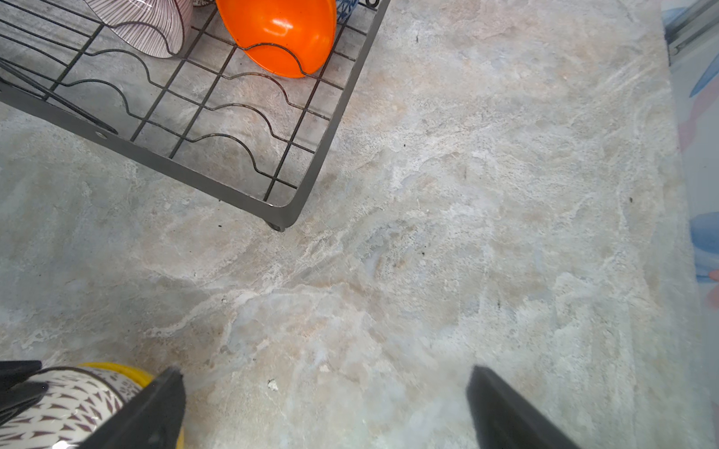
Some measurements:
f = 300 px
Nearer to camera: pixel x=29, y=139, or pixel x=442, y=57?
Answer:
Pixel x=29, y=139
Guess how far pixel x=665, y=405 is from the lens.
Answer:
Around 29.4 cm
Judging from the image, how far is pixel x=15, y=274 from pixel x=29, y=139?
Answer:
Around 12.0 cm
